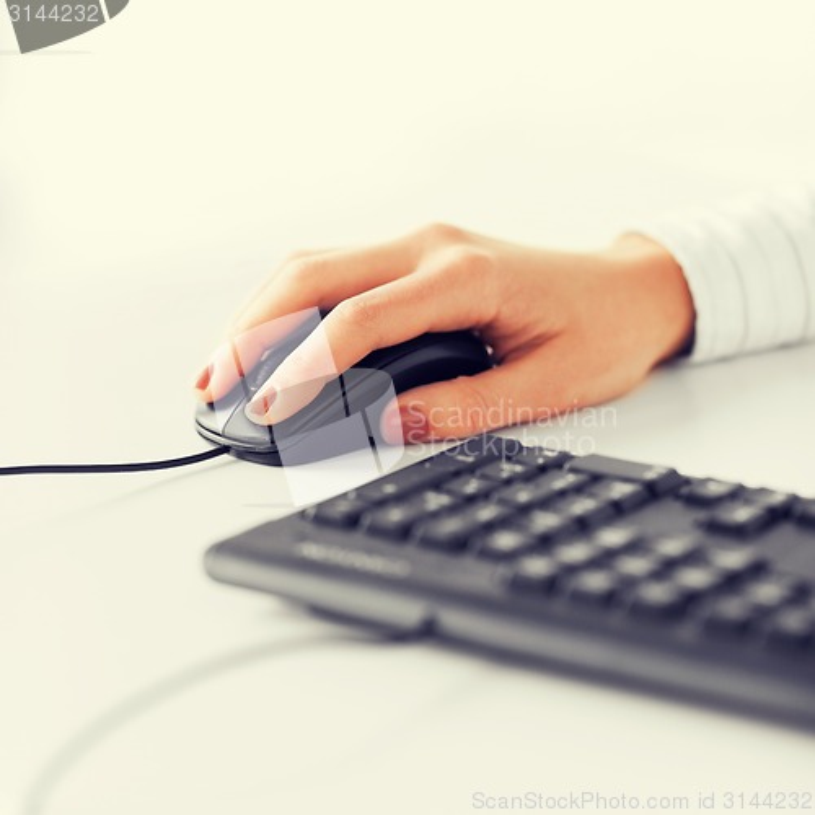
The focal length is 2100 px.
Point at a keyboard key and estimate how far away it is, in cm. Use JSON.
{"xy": [628, 471], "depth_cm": 62.7}
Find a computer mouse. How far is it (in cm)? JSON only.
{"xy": [336, 400], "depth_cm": 71.9}
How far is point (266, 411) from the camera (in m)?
0.720
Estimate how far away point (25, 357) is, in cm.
86.7
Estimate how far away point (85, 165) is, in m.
1.070
